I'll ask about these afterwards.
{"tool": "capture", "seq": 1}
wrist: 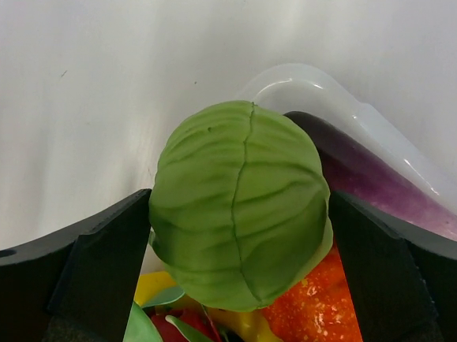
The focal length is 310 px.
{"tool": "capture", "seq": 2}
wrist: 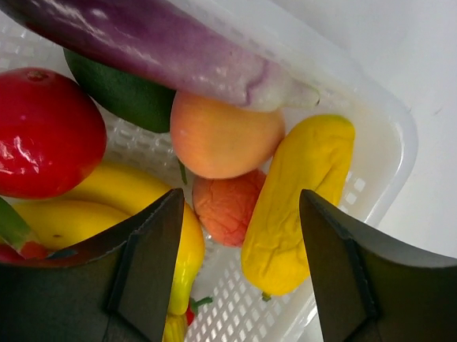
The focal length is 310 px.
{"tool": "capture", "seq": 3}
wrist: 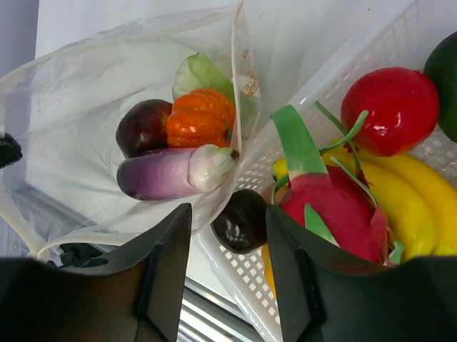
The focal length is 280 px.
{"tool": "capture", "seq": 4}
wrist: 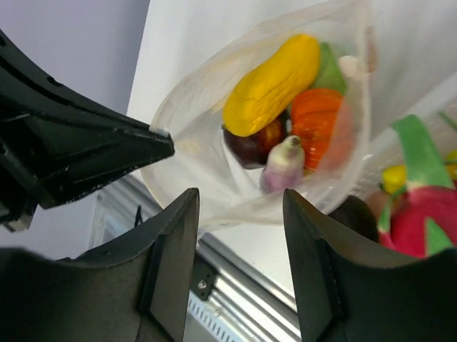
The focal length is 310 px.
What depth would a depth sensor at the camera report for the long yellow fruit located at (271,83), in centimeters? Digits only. 28.9
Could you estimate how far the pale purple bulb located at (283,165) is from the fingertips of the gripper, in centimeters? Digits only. 11.0
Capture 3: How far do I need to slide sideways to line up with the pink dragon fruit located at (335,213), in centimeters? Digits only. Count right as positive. 7.6
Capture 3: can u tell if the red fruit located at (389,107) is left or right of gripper right
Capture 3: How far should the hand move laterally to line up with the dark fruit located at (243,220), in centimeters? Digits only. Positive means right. 1.4
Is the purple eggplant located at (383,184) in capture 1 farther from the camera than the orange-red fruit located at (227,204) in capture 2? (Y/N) N
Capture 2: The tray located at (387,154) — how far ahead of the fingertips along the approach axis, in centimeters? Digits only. 3.6
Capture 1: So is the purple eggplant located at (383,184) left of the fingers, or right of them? right
